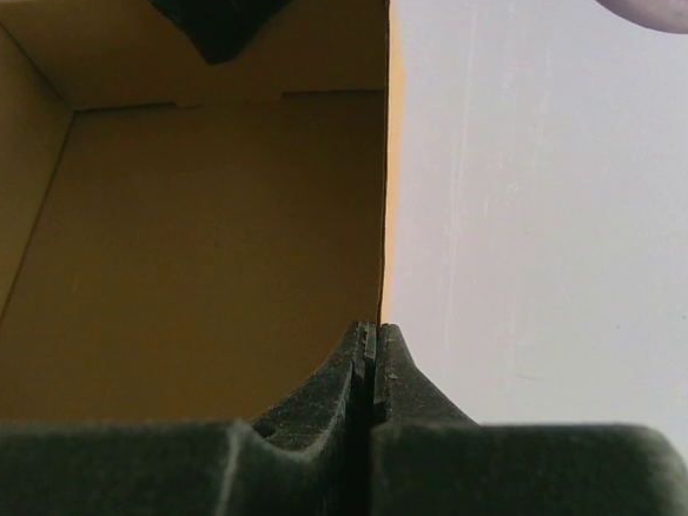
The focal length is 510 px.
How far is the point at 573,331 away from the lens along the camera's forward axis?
487 millimetres

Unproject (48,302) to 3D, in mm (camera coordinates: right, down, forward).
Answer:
(-136, 21, 251)

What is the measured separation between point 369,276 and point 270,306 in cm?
4.5

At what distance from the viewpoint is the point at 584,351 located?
1.583 ft

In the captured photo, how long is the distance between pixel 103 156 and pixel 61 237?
1.79 inches

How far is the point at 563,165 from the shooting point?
19.56 inches

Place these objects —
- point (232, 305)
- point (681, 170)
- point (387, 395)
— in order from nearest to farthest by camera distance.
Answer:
point (387, 395) < point (232, 305) < point (681, 170)

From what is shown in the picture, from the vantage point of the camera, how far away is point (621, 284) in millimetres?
476

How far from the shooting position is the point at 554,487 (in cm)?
2.9

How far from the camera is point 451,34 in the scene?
20.75 inches

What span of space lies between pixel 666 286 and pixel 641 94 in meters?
0.19

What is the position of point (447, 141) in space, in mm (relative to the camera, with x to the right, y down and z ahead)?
(108, -120, 524)

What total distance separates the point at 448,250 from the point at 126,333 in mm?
352

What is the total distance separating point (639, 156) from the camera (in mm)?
478

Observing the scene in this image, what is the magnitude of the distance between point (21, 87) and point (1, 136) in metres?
0.03

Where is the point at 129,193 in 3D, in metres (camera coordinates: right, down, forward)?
(-0.104, -0.031, 0.261)

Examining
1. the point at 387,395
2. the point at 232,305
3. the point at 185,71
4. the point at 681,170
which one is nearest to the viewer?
the point at 387,395

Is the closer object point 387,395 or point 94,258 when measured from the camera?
point 387,395

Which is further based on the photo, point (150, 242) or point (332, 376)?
point (150, 242)

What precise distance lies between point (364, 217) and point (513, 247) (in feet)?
1.07

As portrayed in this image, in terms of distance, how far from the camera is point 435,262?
52.3cm

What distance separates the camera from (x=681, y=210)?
0.47 meters
